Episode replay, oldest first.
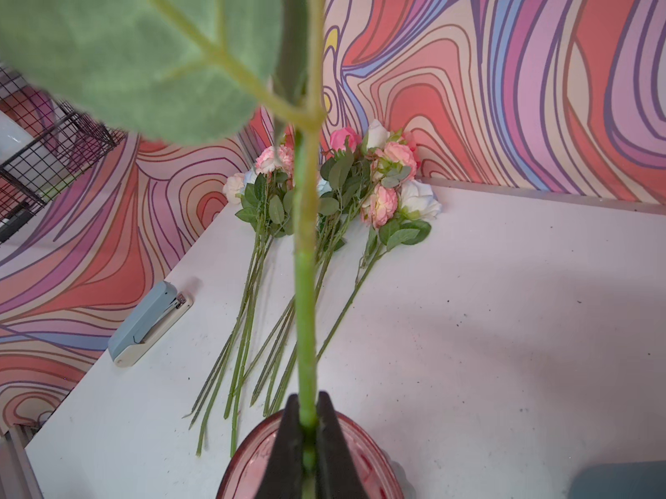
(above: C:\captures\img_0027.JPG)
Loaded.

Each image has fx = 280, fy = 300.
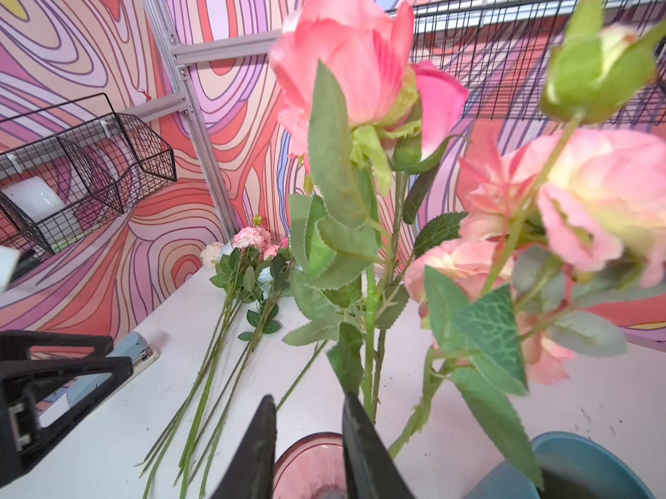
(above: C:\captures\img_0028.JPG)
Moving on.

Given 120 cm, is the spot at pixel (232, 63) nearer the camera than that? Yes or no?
Yes.
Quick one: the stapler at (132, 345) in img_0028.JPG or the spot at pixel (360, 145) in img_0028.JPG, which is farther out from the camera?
Checking the spot at pixel (360, 145) in img_0028.JPG against the stapler at (132, 345) in img_0028.JPG, the farther from the camera turns out to be the stapler at (132, 345) in img_0028.JPG.
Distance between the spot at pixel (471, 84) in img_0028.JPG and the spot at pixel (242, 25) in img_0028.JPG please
The actual distance between the spot at pixel (471, 84) in img_0028.JPG and the spot at pixel (242, 25) in img_0028.JPG is close to 43.8 cm.
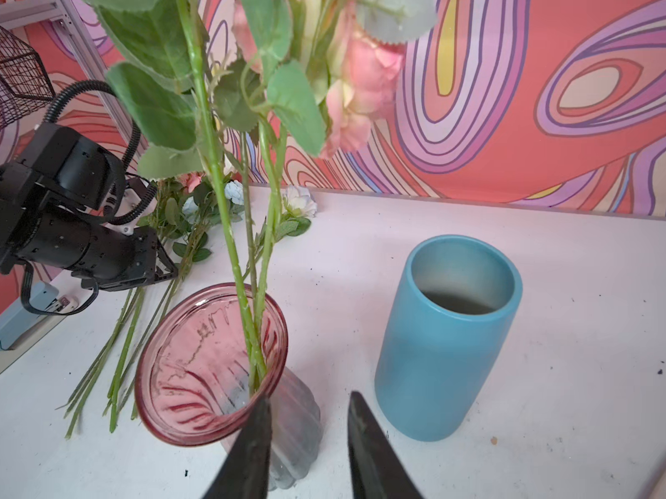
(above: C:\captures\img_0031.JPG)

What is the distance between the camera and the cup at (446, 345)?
The distance from the camera to the cup at (446, 345) is 19.5 cm.
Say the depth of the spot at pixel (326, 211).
The spot at pixel (326, 211) has a depth from the camera of 60.3 cm.
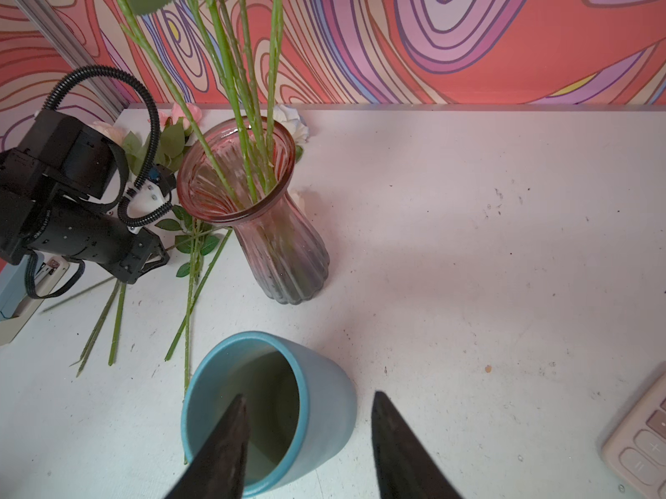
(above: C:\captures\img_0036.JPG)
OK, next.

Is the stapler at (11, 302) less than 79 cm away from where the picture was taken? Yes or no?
Yes.
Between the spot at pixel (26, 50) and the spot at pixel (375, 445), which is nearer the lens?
Measured from the camera, the closer of the spot at pixel (375, 445) and the spot at pixel (26, 50) is the spot at pixel (375, 445).
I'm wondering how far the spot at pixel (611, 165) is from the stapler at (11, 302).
The distance separating the stapler at (11, 302) and the spot at pixel (611, 165) is roughly 91.6 cm.
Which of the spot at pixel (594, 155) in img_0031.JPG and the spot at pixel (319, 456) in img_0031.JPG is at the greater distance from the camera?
Between the spot at pixel (594, 155) in img_0031.JPG and the spot at pixel (319, 456) in img_0031.JPG, the greater distance from the camera belongs to the spot at pixel (594, 155) in img_0031.JPG.
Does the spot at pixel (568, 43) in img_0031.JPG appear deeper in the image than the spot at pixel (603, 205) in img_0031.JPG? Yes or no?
No.
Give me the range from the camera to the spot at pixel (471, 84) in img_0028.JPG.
Relative to the camera, the spot at pixel (471, 84) in img_0028.JPG sits at a depth of 45.1 cm.
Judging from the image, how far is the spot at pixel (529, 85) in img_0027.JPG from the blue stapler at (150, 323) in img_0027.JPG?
Measured in 3D, the distance from the spot at pixel (529, 85) in img_0027.JPG to the blue stapler at (150, 323) in img_0027.JPG is 68.2 cm.
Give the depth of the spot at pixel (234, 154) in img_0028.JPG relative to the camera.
Looking through the camera, the spot at pixel (234, 154) in img_0028.JPG is about 72.5 cm away.
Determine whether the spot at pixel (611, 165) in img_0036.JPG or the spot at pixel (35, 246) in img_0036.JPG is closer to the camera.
Between the spot at pixel (611, 165) in img_0036.JPG and the spot at pixel (35, 246) in img_0036.JPG, the lens is nearest to the spot at pixel (35, 246) in img_0036.JPG.
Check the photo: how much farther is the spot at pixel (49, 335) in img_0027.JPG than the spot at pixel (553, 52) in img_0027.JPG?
How much farther the spot at pixel (49, 335) in img_0027.JPG is than the spot at pixel (553, 52) in img_0027.JPG from the camera: 8.0 cm.
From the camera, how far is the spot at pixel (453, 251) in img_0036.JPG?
From the lens, the spot at pixel (453, 251) in img_0036.JPG is about 39.4 cm away.
